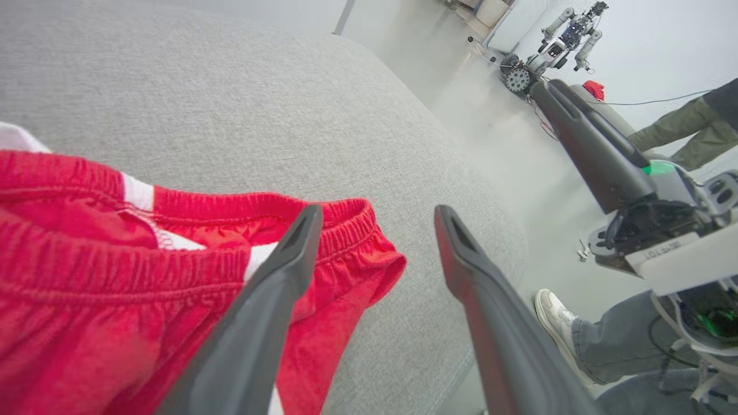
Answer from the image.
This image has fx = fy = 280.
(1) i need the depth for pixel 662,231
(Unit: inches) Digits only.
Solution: 4.7
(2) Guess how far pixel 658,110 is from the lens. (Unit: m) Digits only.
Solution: 2.095
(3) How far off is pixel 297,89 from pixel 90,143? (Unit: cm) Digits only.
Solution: 17.8
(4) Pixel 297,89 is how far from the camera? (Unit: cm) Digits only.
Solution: 28.4
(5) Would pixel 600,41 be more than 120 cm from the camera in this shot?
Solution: Yes.
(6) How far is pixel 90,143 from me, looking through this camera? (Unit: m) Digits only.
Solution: 0.148
